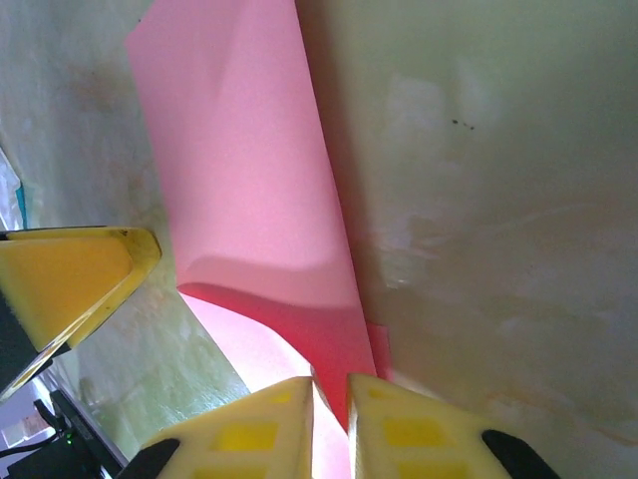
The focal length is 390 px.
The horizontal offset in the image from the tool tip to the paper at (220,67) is 32 mm left.
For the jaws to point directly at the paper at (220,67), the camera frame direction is up.
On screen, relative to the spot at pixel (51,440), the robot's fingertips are higher.
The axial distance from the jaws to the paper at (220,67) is 56 mm.
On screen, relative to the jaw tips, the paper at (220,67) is higher.
